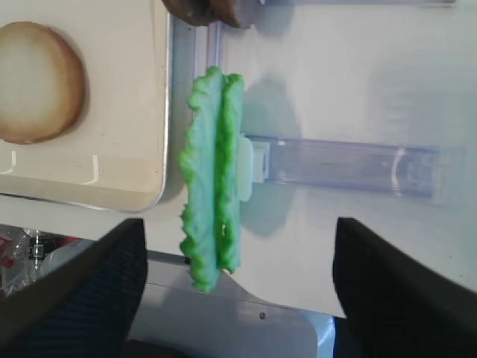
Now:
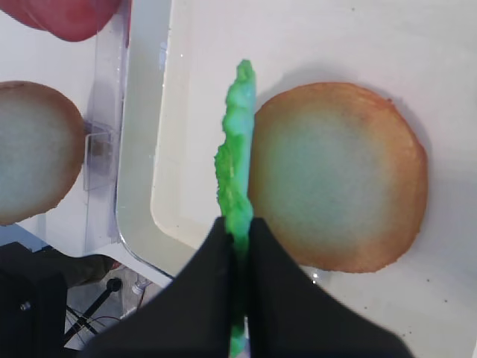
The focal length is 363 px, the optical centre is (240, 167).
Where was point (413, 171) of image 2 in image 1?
[62, 64]
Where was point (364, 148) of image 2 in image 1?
[36, 57]
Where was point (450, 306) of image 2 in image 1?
[112, 147]
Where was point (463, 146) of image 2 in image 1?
[93, 51]
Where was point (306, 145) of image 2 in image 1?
[8, 63]
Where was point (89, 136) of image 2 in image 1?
out of view
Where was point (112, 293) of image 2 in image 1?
out of view
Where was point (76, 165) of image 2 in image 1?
out of view
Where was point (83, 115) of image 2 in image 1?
out of view
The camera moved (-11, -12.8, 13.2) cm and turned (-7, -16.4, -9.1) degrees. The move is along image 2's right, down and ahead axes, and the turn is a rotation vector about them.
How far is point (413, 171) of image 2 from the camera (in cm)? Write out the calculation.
Same point in image 1: (62, 64)
Lens distortion: small
With the camera's turn undone = (62, 64) rotated by (7, 16.4, 9.1) degrees = (193, 7)
Parallax in x = 193 − 413 = -220 px
Pixels from centre = 193 − 240 = -47 px
Depth = (focal length × move right − pixels from centre × move ahead) ÷ parallax = (363 × (-11) − (-47) × 13.2) ÷ (-220) = (-3993 − (-620.4)) ÷ (-220) = -3372.6 ÷ (-220) = 15.3 cm
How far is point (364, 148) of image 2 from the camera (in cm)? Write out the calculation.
Same point in image 1: (36, 57)
Lens distortion: small
With the camera's turn undone = (36, 57) rotated by (7, 16.4, 9.1) degrees = (172, -1)
Parallax in x = 172 − 364 = -192 px
Pixels from centre = 172 − 240 = -68 px
Depth = (focal length × move right − pixels from centre × move ahead) ÷ parallax = (363 × (-11) − (-68) × 13.2) ÷ (-192) = (-3993 − (-897.6)) ÷ (-192) = -3095.4 ÷ (-192) = 16.1 cm
